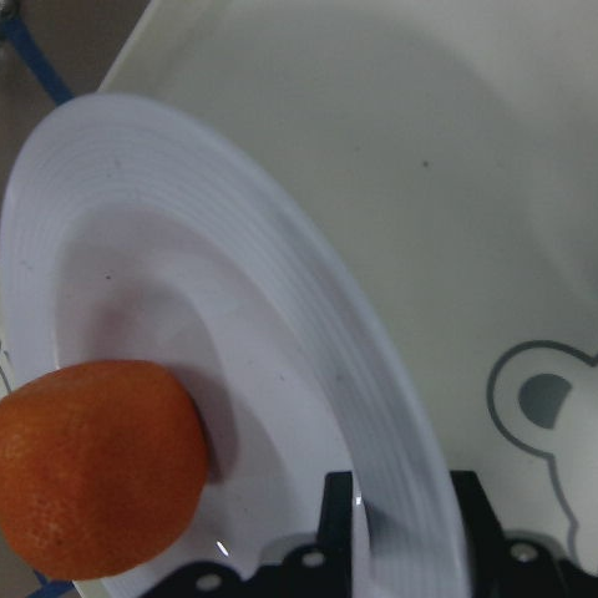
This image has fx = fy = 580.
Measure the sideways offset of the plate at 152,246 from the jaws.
7.9 centimetres left
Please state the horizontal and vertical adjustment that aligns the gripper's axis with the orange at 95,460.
9.3 centimetres left, 0.5 centimetres up
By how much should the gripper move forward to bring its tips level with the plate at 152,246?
3.8 centimetres
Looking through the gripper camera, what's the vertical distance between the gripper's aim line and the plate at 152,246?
7.1 centimetres up
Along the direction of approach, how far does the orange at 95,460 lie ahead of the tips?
2.1 centimetres
